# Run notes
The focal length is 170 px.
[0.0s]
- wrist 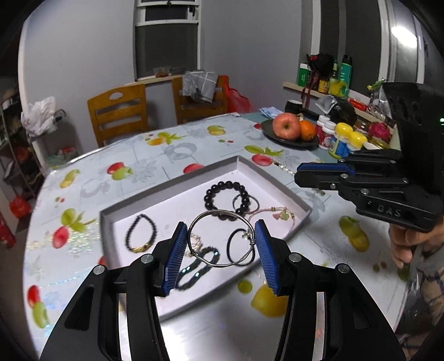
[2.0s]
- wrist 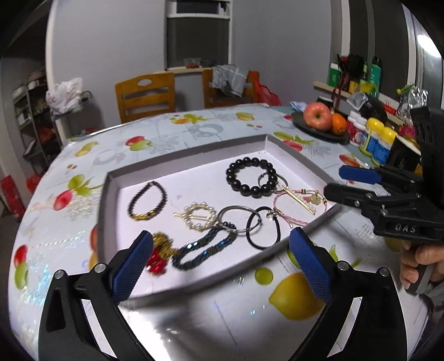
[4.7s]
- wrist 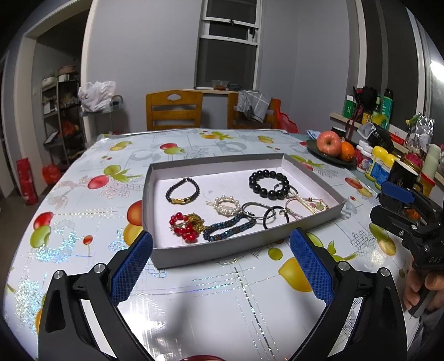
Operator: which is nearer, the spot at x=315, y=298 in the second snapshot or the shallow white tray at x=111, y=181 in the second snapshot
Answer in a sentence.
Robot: The spot at x=315, y=298 in the second snapshot is closest.
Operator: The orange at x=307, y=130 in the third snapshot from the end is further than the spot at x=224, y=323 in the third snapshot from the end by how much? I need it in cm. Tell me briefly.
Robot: 32.2 cm more distance.
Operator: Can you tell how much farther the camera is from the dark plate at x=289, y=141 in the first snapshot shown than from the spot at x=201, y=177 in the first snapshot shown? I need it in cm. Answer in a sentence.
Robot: That's about 13.1 cm.
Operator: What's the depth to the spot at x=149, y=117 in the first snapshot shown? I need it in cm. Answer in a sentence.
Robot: That's 116.3 cm.
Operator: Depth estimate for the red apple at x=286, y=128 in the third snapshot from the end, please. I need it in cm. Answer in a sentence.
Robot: The red apple at x=286, y=128 in the third snapshot from the end sits about 45.2 cm away.
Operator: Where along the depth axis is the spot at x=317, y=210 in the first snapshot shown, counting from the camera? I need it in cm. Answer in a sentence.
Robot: Its depth is about 29.1 cm.
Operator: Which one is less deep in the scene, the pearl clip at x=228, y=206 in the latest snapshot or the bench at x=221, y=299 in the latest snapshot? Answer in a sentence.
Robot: The bench is closest.
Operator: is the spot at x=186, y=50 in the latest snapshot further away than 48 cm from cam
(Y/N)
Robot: Y
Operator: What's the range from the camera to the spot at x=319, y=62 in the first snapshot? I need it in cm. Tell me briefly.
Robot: 69.1 cm from the camera.
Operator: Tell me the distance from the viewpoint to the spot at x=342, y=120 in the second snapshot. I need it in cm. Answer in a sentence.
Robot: The depth is 39.5 cm.
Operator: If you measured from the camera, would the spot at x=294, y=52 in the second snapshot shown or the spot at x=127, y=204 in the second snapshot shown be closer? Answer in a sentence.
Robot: I'd say the spot at x=127, y=204 in the second snapshot shown.
